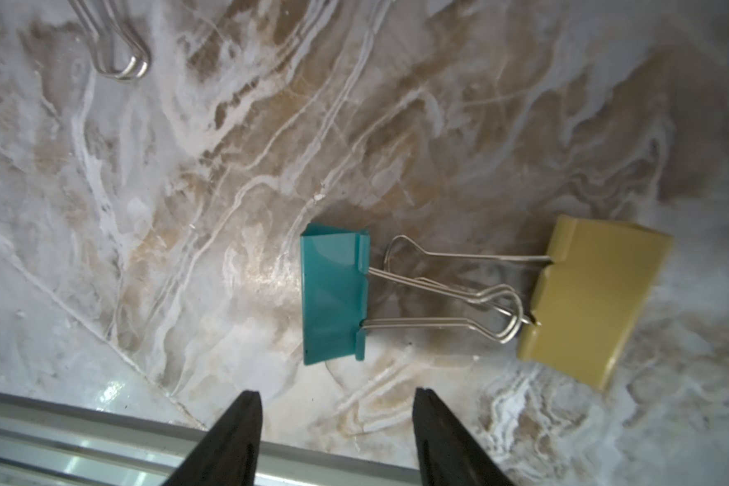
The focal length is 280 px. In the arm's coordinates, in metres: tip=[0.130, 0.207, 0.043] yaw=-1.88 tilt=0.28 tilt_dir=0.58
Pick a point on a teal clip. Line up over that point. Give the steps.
Teal clip: pixel (331, 295)
Where the gripper would land: (351, 361)
Offset right in the picture ≈ -0.008 m
Offset up in the picture ≈ 0.029 m
Picture right, in the arm's axes = (cos(yaw), sin(yaw)) = (cos(-1.88), sin(-1.88)) = (-0.304, -0.953)
Picture up, in the arm's axes = (-sin(yaw), cos(yaw)) = (0.953, -0.304)
Move = offset right * picture right + offset up * picture up = -0.008 * (-0.304, -0.953) + 0.029 * (0.953, -0.304) = (0.030, -0.001) m
Goal = tip + move = (0.130, 0.207) + (0.030, -0.001) = (0.160, 0.206) m
Distance to move = sqrt(0.030^2 + (-0.001)^2) = 0.030 m
Already lined up (within 0.02 m)? 0.030 >= 0.02, so no
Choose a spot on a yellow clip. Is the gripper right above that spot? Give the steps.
Yellow clip: pixel (591, 299)
Where the gripper would land: (351, 361)
Offset right in the picture ≈ 0.077 m
Offset up in the picture ≈ 0.035 m
Picture right, in the arm's axes = (cos(yaw), sin(yaw)) = (cos(-1.88), sin(-1.88)) = (-0.304, -0.953)
Picture up, in the arm's axes = (-sin(yaw), cos(yaw)) = (0.953, -0.304)
Move = offset right * picture right + offset up * picture up = 0.077 * (-0.304, -0.953) + 0.035 * (0.953, -0.304) = (0.010, -0.084) m
Goal = tip + move = (0.130, 0.207) + (0.010, -0.084) = (0.140, 0.123) m
Distance to move = sqrt(0.010^2 + (-0.084)^2) = 0.085 m
Lined up (within 0.02 m)? 0.085 >= 0.02, so no
